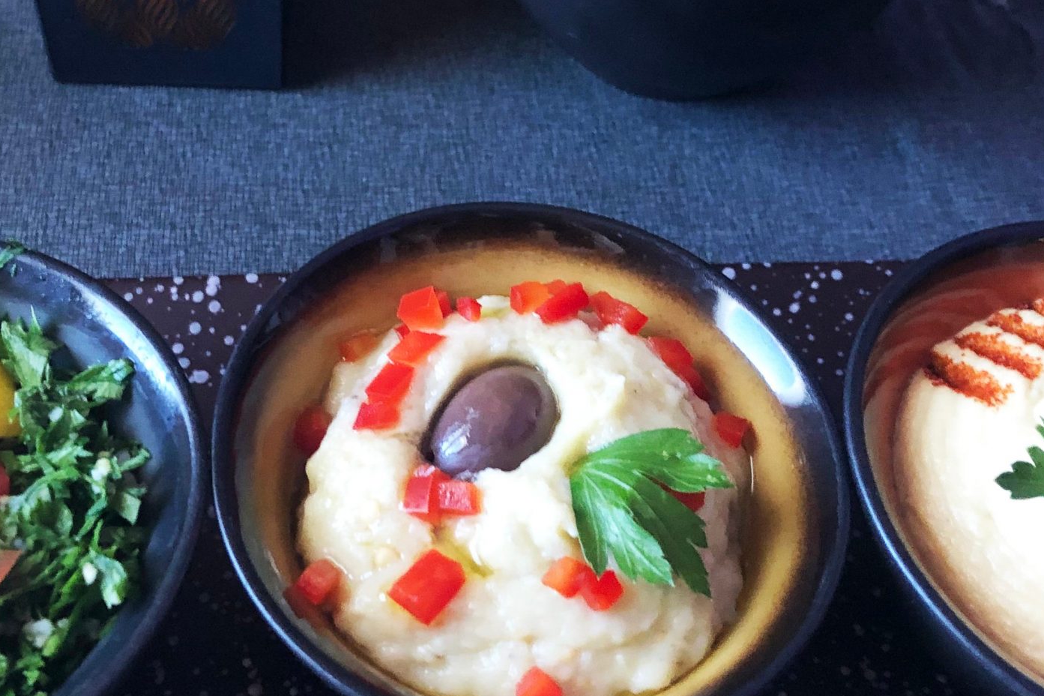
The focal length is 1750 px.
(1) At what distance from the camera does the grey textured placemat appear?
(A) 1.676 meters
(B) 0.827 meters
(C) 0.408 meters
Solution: C
